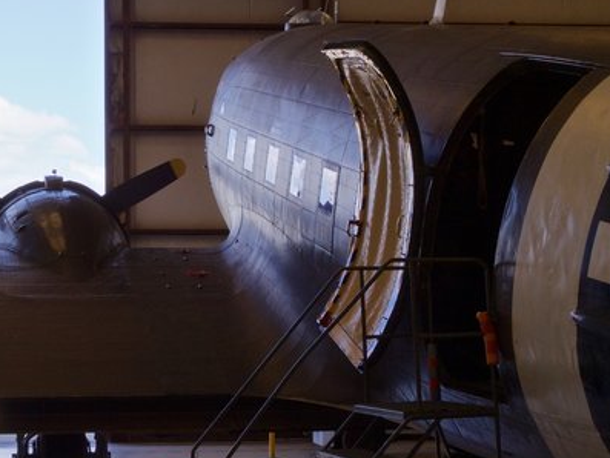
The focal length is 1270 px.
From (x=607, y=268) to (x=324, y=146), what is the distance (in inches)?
176

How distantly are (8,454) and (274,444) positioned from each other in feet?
12.4

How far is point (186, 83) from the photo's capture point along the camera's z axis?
19.3 metres

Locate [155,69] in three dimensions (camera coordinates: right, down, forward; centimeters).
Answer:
(-227, -243, 1919)

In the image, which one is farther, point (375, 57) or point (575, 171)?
point (375, 57)

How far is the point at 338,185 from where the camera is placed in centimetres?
945

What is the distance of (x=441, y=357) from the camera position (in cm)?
801

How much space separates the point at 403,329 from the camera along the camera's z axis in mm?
8185

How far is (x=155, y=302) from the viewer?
34.7 ft

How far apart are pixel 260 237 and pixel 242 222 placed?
1119mm

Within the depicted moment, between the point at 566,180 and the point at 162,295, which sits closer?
the point at 566,180

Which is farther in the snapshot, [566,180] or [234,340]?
[234,340]

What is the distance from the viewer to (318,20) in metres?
14.1

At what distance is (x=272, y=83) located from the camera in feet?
39.7

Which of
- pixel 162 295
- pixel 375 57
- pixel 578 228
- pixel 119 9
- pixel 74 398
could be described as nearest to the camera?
pixel 578 228

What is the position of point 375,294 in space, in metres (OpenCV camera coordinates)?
(0.48, 0.45, 8.86)

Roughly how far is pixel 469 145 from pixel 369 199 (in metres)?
0.79

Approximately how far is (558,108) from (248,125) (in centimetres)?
646

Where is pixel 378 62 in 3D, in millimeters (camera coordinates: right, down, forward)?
(425, -973, 7452)

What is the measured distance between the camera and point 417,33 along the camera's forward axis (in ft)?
28.6

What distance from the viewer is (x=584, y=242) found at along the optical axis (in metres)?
5.93

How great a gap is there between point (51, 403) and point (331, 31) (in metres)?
5.08

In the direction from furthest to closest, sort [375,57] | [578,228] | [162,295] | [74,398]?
[162,295], [74,398], [375,57], [578,228]
